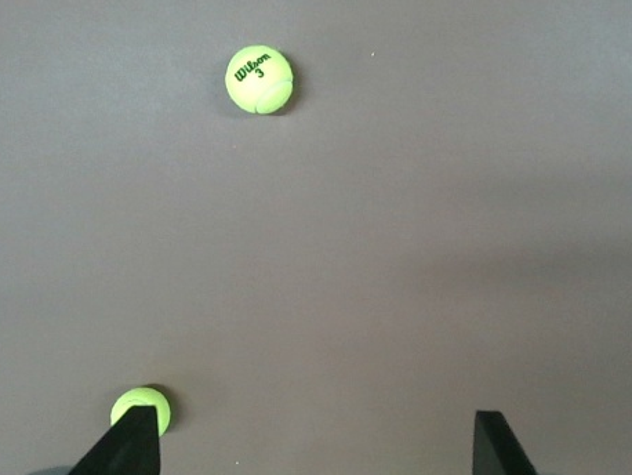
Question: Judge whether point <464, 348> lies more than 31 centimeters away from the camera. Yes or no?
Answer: Yes

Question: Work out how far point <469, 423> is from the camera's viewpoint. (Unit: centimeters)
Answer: 66.1 centimeters

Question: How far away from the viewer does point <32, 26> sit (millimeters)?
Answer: 602 millimeters

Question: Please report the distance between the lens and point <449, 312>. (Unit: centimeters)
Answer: 63.3 centimeters

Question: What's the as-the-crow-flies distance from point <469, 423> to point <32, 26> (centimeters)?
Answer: 68.7 centimeters

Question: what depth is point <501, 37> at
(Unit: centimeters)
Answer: 56.4 centimeters

